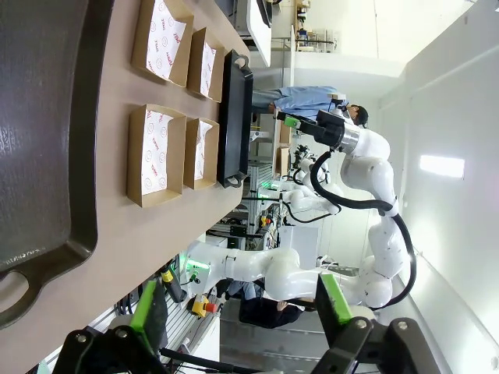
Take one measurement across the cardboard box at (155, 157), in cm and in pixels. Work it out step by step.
Actual size ≈ 15.6 cm
Endpoints: (153, 205), (158, 105)
Apparent size = sqrt((158 - 153)^2 + (205 - 105)^2) = 100 px
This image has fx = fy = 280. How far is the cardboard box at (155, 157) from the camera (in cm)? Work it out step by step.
Depth = focal length * actual size / apparent size = 280 * 15.6 / 100 = 43.7 cm
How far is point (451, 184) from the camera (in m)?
2.402
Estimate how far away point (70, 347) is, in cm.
7.6
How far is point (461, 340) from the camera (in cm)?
174.2
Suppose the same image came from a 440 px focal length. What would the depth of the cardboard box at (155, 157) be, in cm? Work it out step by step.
Depth = focal length * actual size / apparent size = 440 * 15.6 / 100 = 68.6 cm
